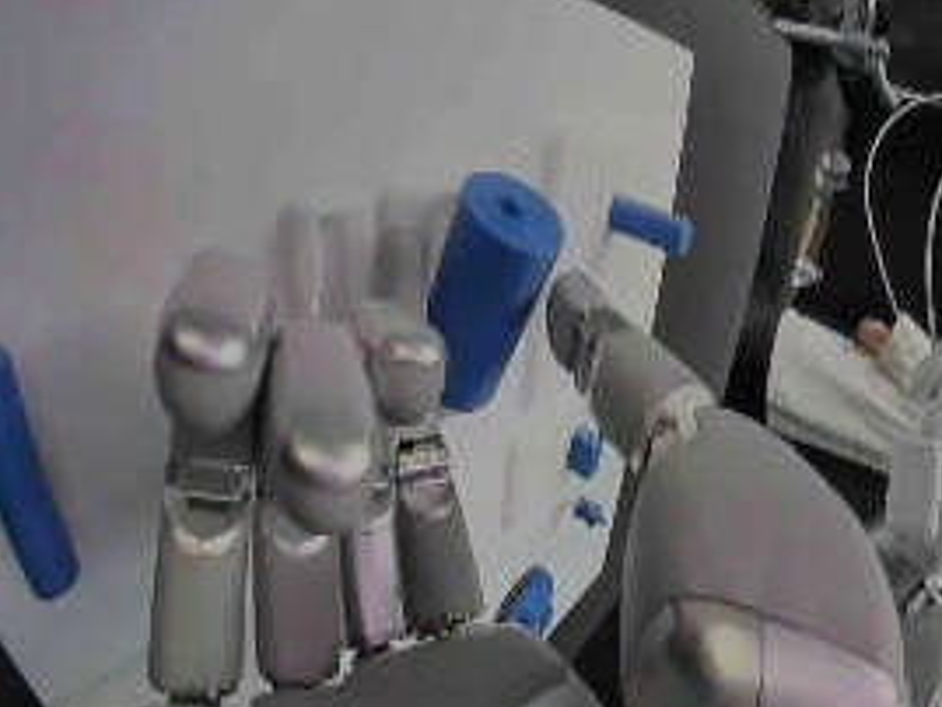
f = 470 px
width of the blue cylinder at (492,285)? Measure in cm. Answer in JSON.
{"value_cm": 3.0}
